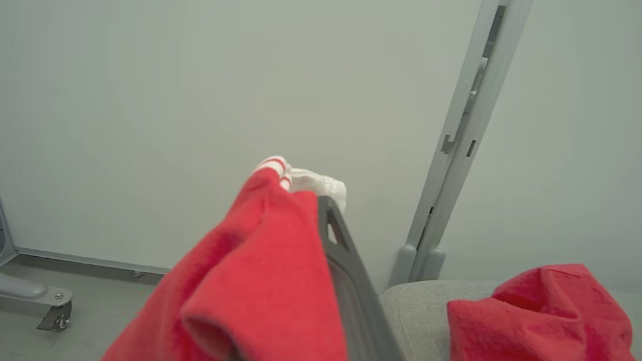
viewer distance to the point at 75,146 = 59 cm.
the point at 143,123 distance from the point at 75,146 = 16 cm.
distance from the point at 184,121 to the point at 212,143 = 7 cm.
the point at 212,143 depth estimate = 60 cm.
range to the point at 184,121 = 58 cm.
